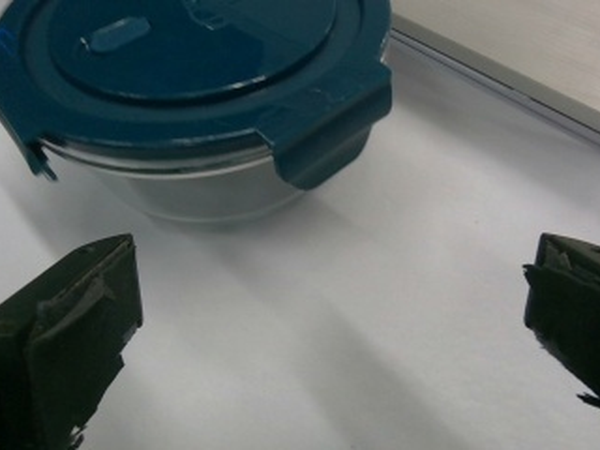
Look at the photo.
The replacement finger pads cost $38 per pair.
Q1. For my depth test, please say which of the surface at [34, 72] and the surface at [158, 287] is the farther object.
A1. the surface at [158, 287]

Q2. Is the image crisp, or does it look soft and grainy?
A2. The image looks somewhat soft and grainy.

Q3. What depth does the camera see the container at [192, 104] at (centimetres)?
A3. The depth is 12.5 cm.

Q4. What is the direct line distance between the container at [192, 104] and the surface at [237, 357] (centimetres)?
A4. 9.1 cm or so.

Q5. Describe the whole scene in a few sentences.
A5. A round, clear container with a dark blue clip-on lid sits on a white surface, partly cut off by the top of the photo. Two dark, worn gripper fingers reach in from the left and right edges, open with nothing between them. A pale, flat surface with a visible edge fills the top right corner.

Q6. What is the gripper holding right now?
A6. Nothing, it's empty

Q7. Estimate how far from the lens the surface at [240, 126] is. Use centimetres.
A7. Maybe 11.8 cm.

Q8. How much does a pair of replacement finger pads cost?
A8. A pair of replacement finger pads costs $38.

